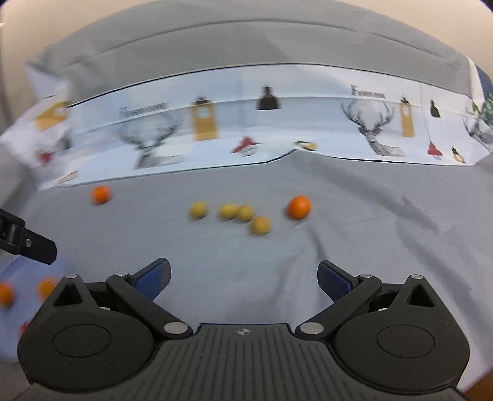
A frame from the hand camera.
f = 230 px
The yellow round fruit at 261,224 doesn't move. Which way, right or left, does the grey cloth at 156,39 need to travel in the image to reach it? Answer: Right
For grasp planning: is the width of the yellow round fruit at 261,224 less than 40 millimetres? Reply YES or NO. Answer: YES
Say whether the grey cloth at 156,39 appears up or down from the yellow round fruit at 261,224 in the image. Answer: Up
